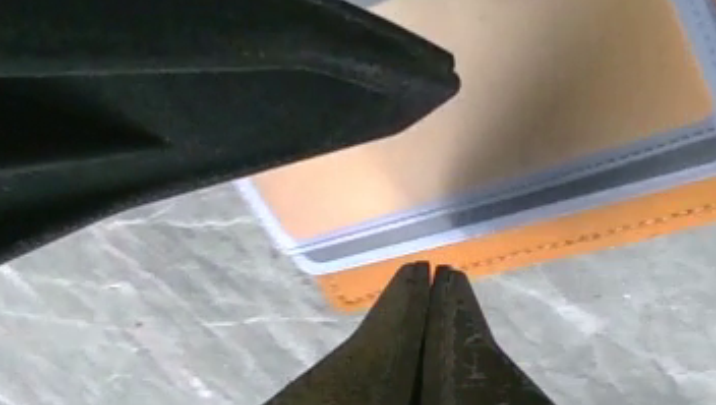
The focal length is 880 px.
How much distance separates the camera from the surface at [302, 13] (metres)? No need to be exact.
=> 0.09
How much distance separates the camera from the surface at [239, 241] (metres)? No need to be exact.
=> 0.20
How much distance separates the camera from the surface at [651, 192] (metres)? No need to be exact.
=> 0.14
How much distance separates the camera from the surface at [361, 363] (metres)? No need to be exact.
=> 0.10
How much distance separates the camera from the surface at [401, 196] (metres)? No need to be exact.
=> 0.16
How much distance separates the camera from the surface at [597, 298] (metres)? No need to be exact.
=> 0.17
